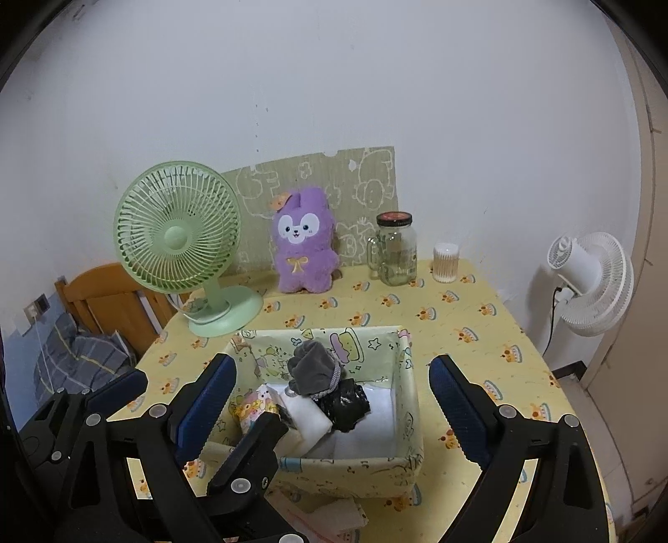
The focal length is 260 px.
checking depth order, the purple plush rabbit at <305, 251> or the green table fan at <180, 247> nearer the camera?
green table fan
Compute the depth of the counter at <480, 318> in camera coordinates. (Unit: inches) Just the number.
15.3
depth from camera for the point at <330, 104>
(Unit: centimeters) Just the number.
45.6
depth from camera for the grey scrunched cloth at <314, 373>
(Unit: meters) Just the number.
0.241
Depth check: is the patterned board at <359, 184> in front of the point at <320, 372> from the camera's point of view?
no
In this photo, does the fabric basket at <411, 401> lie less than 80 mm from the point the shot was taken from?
no
